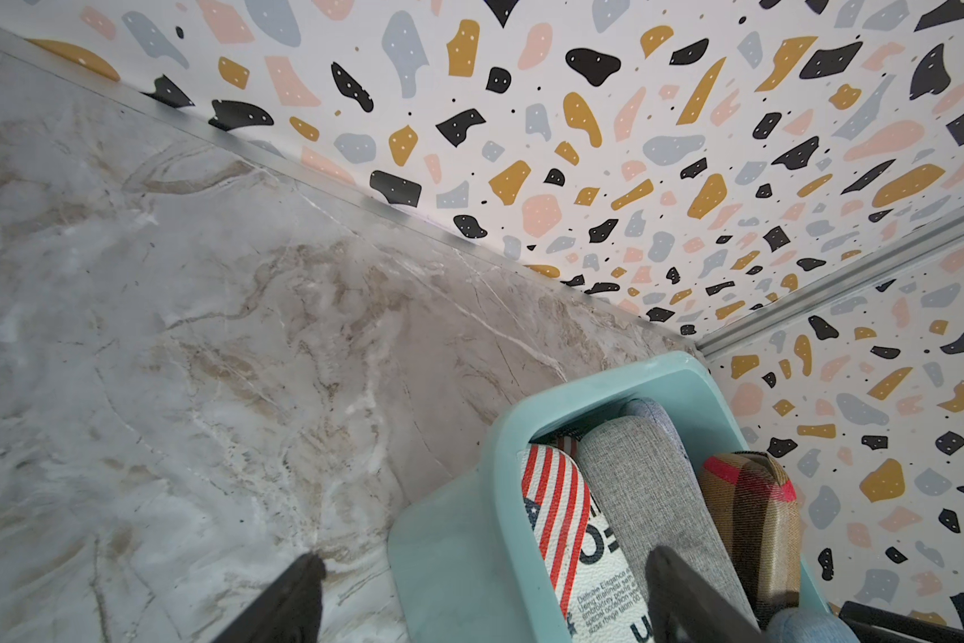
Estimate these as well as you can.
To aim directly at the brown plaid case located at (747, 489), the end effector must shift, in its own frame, down.
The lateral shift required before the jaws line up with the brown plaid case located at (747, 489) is 17 centimetres right.
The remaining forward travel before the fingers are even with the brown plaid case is 12 centimetres.
